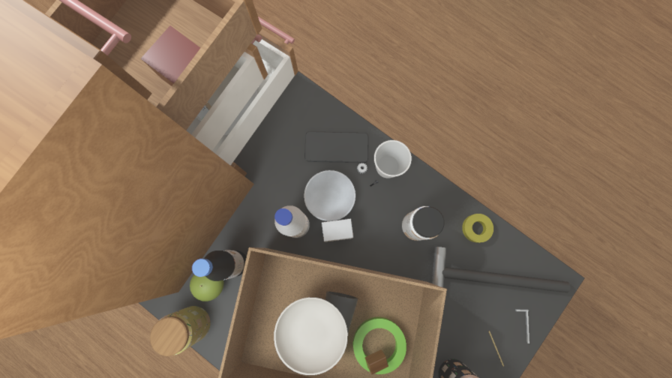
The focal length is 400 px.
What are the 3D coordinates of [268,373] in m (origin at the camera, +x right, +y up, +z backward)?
(-0.145, -0.393, -0.848)

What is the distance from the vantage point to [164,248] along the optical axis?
0.688 meters

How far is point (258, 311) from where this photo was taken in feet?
2.948

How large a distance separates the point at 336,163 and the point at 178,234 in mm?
400

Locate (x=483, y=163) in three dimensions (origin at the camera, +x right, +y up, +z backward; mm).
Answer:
(630, 111, -1698)

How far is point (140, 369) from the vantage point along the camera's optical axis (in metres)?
1.578

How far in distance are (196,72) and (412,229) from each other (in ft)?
1.664

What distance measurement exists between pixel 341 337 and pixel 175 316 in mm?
331

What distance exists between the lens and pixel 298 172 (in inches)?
37.40

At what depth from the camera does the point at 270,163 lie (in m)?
0.953

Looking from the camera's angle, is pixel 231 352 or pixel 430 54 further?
pixel 430 54

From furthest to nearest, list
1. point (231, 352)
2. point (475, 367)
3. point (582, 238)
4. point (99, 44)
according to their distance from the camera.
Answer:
point (582, 238), point (475, 367), point (231, 352), point (99, 44)

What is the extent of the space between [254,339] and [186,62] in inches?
24.48

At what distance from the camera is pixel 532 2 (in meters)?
1.810

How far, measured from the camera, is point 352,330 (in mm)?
891

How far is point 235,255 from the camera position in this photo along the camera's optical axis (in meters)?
0.831

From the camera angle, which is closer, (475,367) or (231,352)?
(231,352)

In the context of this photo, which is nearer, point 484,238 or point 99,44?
point 99,44

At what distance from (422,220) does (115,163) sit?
0.561 metres

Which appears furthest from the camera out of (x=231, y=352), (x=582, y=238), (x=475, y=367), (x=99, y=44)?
(x=582, y=238)

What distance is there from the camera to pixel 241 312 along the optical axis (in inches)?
30.65

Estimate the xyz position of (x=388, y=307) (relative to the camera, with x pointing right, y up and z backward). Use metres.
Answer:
(0.120, -0.267, -0.898)

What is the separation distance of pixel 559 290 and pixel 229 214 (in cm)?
76.0
